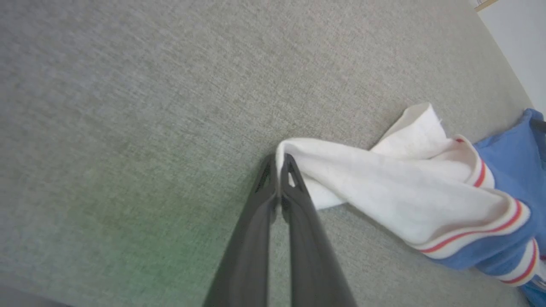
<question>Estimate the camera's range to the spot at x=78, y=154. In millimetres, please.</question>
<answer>82 millimetres</answer>
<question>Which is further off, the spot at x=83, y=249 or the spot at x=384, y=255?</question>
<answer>the spot at x=384, y=255</answer>
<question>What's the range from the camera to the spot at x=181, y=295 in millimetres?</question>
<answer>94 millimetres</answer>
